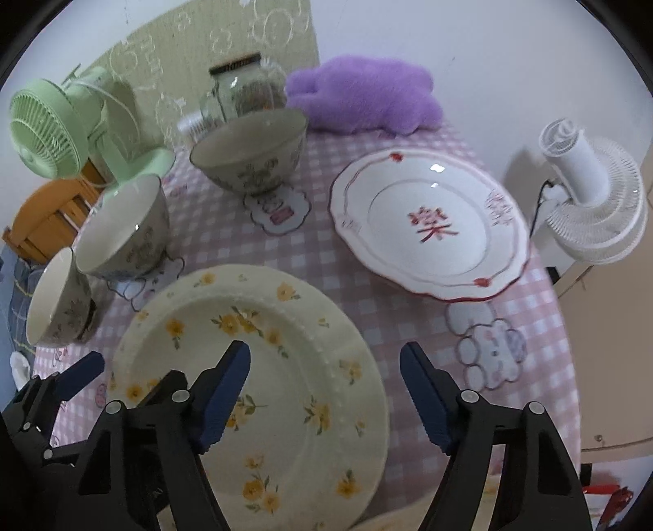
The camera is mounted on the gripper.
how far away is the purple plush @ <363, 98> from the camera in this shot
25.9 cm
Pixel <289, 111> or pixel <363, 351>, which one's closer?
pixel <363, 351>
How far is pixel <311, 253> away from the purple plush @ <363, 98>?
22.5 cm
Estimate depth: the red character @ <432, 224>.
20.3 cm
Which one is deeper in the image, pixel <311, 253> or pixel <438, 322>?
pixel <311, 253>
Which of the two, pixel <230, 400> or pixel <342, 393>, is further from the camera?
pixel <342, 393>
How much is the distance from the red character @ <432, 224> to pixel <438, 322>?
8.8 cm
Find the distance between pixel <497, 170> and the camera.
43.9 cm
